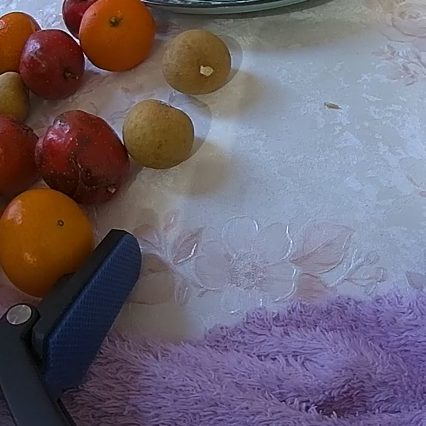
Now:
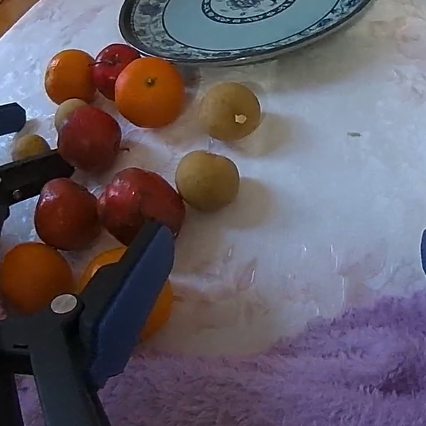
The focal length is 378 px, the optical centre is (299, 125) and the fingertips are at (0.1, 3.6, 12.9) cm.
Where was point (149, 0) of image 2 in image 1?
out of view
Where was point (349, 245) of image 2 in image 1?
[308, 229]
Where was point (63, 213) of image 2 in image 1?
[1, 153]
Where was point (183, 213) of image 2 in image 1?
[125, 167]
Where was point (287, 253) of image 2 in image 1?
[237, 229]
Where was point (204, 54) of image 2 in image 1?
[182, 1]
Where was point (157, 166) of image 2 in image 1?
[111, 113]
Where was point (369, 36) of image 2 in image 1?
[364, 6]
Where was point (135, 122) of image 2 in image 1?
[94, 62]
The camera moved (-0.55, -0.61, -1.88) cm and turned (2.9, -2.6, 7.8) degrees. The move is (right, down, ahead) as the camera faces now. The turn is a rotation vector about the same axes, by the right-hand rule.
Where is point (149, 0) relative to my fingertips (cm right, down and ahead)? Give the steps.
Match in image 1: out of view, so can't triangulate
Estimated depth ≈ 24.8 cm
Right of the camera ≈ -10.9 cm
Down from the camera ≈ -9.1 cm
Offset = (right, down, depth) − fingertips = (-10.9, -9.1, 24.8) − (0.1, 3.6, 12.9) = (-11.0, -12.7, 11.9) cm
Would the fingertips close on that exact spot? no
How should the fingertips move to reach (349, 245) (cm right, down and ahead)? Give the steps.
Match in image 1: (308, 229)
Lens distortion: small
Without the rotation = (308, 229) rotated by (-2.9, 2.6, -7.8) degrees = (341, 247)
Disparity in x = 341 − 349 = -8 px, too small to triangulate
Estimated depth ≈ 13.4 cm
Right of the camera ≈ 1.9 cm
Down from the camera ≈ 4.4 cm
Offset = (right, down, depth) − fingertips = (1.9, 4.4, 13.4) − (0.1, 3.6, 12.9) = (1.8, 0.8, 0.5) cm
Would the fingertips close on that exact spot? yes
